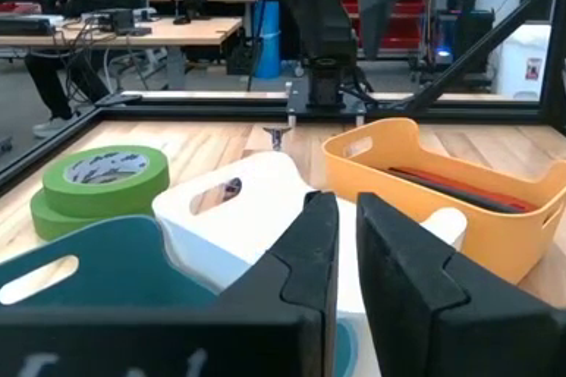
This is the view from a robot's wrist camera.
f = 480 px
**Is the green tape roll seen at (104, 182) leftward or rightward of the gripper?**
The green tape roll seen at (104, 182) is positioned to the gripper's left.

**how much further does the gripper need to advance to be level with the green tape roll seen at (104, 182)
[cm] Round it.**
For the fingertips to be even with the green tape roll seen at (104, 182), the arm must advance 31 cm.

